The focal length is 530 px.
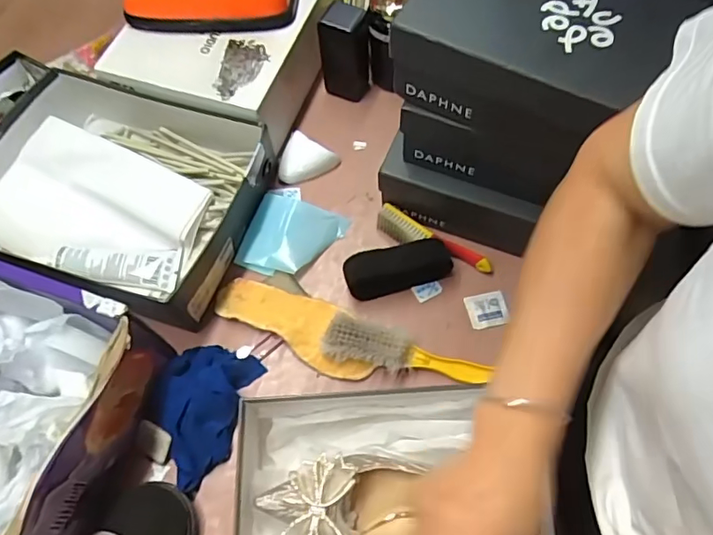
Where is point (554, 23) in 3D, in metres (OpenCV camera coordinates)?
(0.177, -0.217, 0.460)

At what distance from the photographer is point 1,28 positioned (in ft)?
3.048

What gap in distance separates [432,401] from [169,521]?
0.291 m

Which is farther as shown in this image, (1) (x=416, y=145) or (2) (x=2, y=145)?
(2) (x=2, y=145)

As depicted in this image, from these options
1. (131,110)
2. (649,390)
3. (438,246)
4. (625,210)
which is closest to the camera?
(649,390)

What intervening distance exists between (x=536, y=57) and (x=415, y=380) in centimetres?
36.2

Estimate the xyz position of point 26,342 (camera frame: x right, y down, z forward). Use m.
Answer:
(-0.326, 0.075, 0.553)

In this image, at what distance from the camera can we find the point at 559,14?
1.520ft

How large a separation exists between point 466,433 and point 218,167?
0.453 m

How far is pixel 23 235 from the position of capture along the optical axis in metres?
0.671

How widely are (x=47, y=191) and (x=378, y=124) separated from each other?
0.431 metres

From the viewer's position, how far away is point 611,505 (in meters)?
0.371

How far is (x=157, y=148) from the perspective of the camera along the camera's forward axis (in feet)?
2.436

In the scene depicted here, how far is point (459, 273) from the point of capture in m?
0.669

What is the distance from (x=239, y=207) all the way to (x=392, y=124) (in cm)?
25.1

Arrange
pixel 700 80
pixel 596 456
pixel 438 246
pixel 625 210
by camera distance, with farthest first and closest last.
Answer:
pixel 438 246
pixel 596 456
pixel 625 210
pixel 700 80

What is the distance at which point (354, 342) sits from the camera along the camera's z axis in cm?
60.1

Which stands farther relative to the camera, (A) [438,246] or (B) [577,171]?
(A) [438,246]

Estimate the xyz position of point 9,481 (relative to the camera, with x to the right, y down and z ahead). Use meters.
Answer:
(-0.307, 0.190, 0.497)

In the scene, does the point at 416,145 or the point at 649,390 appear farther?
the point at 416,145

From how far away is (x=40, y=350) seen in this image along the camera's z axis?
1.811 feet

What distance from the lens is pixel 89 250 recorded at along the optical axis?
26.22 inches

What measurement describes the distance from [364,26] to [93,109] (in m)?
0.391
